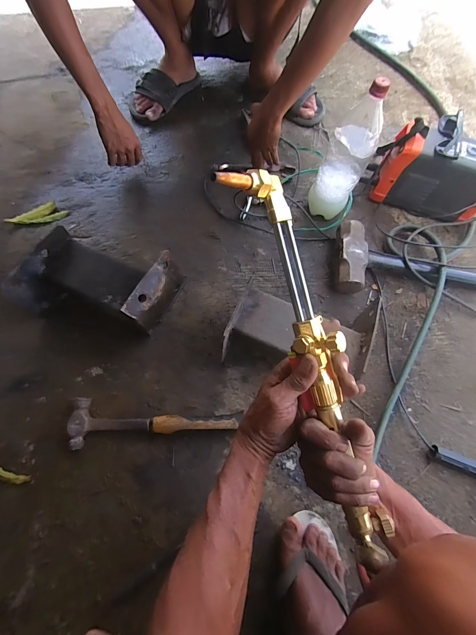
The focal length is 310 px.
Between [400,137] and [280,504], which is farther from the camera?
[400,137]

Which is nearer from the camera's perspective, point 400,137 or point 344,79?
point 400,137

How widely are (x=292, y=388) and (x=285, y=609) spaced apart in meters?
0.386

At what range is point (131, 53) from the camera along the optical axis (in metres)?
0.963

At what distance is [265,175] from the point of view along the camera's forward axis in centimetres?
30.7

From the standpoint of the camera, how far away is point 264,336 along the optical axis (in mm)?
556

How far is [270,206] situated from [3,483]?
2.052 feet

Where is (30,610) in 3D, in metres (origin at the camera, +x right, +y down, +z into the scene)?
(-0.312, 0.441, 0.466)

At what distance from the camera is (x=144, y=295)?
565 mm

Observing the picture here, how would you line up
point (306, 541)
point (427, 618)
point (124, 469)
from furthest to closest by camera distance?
point (124, 469) > point (306, 541) > point (427, 618)

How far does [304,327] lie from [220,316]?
1.191ft

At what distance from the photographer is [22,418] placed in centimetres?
57.6

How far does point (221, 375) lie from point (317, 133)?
0.718 meters

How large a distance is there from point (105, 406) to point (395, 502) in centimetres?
49.8

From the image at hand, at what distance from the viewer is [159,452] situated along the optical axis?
1.844ft

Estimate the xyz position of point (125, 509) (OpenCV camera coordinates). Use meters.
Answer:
(-0.193, 0.330, 0.533)

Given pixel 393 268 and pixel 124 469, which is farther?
pixel 393 268

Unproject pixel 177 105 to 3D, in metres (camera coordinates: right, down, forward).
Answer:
(-0.176, -0.615, 0.898)

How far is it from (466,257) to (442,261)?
0.134 m

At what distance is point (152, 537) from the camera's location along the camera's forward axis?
52.2 cm

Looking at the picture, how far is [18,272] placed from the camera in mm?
557

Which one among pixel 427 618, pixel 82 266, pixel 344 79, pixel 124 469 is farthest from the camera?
pixel 344 79

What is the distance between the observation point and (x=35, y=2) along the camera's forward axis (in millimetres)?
531
